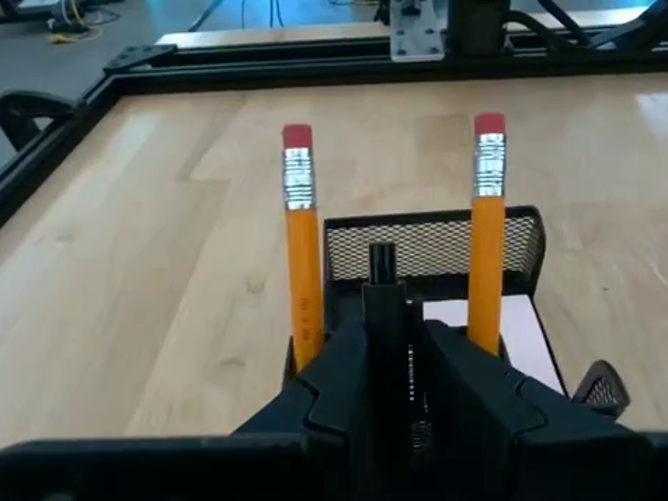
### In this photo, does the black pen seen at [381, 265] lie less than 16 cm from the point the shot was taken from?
yes

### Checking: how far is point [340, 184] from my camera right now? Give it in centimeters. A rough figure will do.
33 cm

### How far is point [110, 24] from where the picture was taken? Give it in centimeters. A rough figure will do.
334 cm

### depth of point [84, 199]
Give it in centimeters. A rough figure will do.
34 cm

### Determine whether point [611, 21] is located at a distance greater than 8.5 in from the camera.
yes

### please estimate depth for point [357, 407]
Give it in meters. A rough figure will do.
0.07 m

